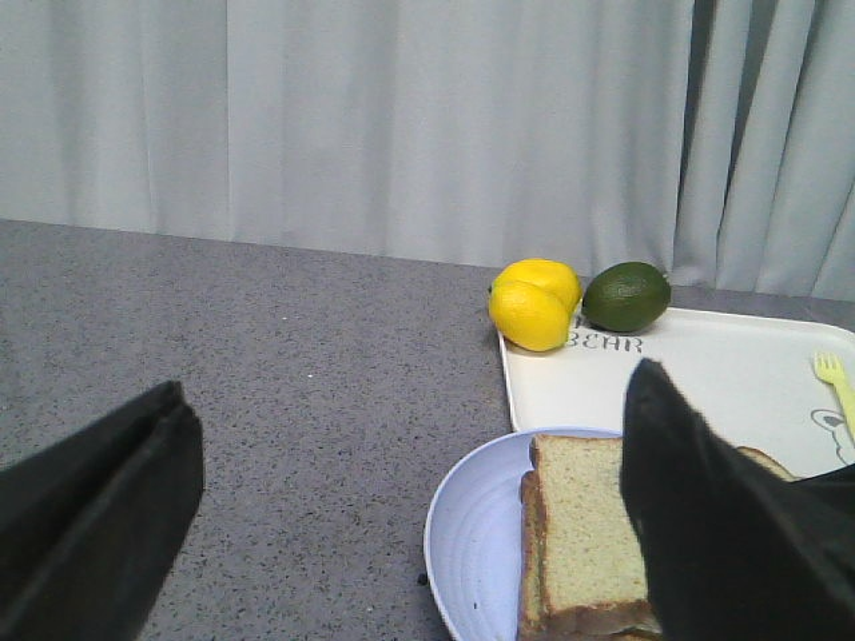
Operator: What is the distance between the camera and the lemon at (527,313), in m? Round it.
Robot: 0.57 meters.
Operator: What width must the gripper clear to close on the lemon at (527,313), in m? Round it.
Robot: 0.07 meters.
